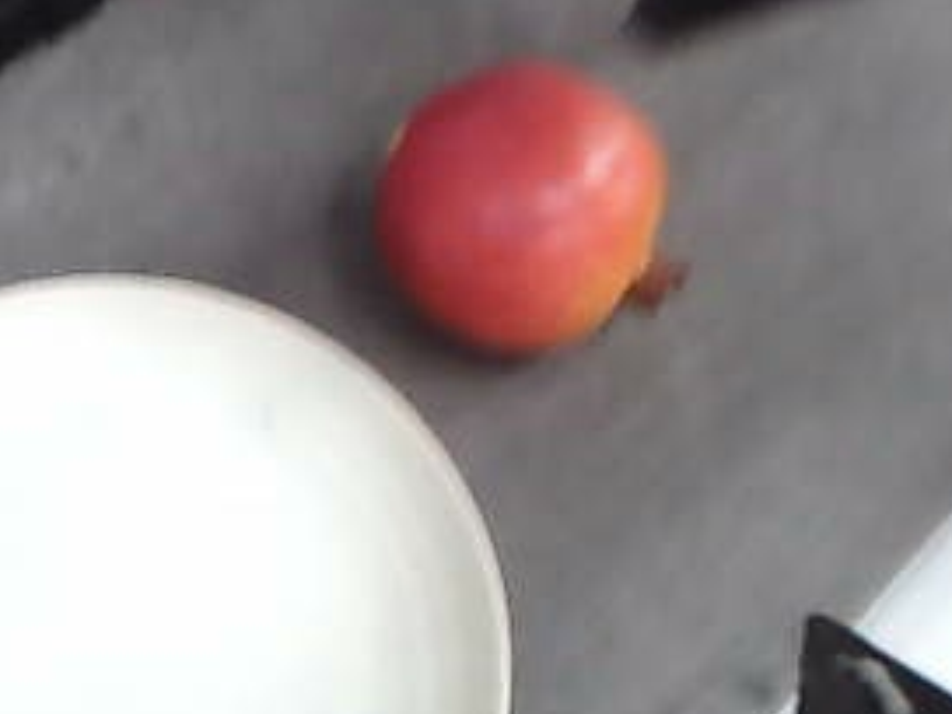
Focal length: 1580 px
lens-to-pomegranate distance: 42.9 cm
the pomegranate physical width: 8.2 cm
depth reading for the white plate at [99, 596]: 42.3 cm
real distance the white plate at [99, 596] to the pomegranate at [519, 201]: 15.5 cm
